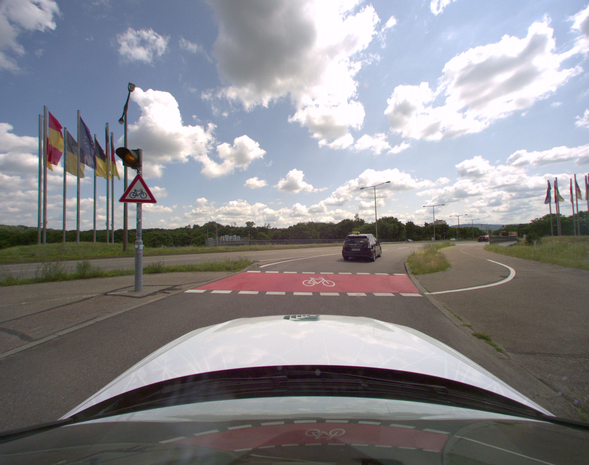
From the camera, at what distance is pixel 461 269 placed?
8.82 metres

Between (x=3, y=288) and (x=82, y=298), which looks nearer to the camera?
(x=82, y=298)

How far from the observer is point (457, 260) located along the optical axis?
1122 cm

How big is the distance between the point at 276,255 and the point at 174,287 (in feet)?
31.8

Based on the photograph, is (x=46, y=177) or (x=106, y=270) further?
(x=46, y=177)

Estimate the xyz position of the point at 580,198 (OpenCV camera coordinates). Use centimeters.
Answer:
(8502, -969, 6640)

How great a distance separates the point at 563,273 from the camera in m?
7.09

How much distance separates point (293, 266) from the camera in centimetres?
1006

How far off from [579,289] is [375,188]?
116 ft

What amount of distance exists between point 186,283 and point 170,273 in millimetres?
1699

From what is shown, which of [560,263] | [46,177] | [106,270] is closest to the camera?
[106,270]

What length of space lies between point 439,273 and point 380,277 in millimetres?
2359

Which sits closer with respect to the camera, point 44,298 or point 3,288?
point 44,298

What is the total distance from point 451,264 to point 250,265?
9109 mm

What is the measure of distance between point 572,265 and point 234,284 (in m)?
12.1

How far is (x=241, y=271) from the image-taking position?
8.67m

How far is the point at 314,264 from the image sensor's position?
35.3 ft

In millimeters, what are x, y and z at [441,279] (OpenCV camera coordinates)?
(4679, 1565, 7238)

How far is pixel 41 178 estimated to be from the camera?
3176cm

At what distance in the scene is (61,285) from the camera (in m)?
5.73

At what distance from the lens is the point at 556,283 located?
19.6ft

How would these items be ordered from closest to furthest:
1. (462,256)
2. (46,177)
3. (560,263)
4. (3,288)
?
(3,288) < (560,263) < (462,256) < (46,177)

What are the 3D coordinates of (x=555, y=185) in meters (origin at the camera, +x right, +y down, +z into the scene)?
(85.87, -14.96, 73.55)
